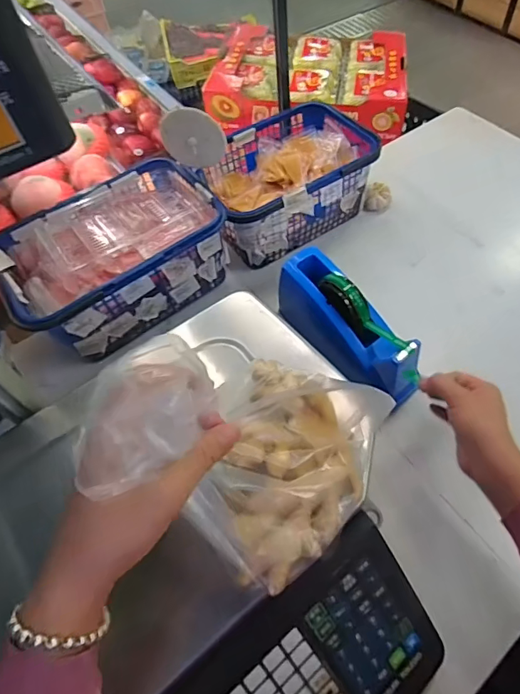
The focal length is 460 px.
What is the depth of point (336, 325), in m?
0.549
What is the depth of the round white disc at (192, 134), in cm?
60.8
